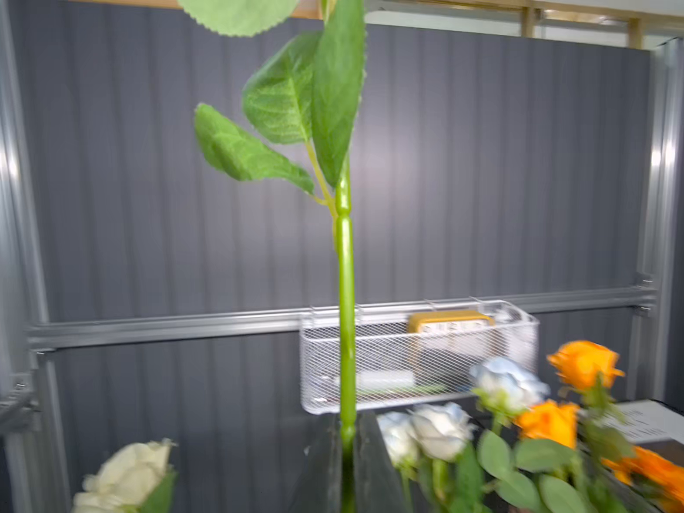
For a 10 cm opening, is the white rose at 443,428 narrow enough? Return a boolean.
true
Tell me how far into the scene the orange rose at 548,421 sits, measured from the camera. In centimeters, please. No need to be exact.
about 35 cm
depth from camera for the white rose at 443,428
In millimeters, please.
about 322 mm
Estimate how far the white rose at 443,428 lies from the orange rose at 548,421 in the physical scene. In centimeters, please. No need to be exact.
about 14 cm
